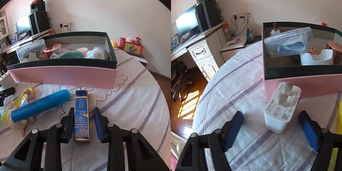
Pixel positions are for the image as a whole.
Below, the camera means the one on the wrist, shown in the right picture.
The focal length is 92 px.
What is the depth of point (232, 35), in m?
1.06
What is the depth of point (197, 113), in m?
0.12
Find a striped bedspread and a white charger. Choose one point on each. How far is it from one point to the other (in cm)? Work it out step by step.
Striped bedspread: at (236, 94), depth ≈ 13.9 cm
White charger: at (282, 107), depth ≈ 7.4 cm
Difference across the image ≈ 6.3 cm
Depth difference = 13.9 − 7.4 = 6.5 cm
Distance = √(difference across the image² + depth difference²) = √(6.3² + 6.5²) = 9.1 cm
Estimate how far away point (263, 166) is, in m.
0.07
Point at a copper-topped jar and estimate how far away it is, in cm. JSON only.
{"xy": [336, 49], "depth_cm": 12.3}
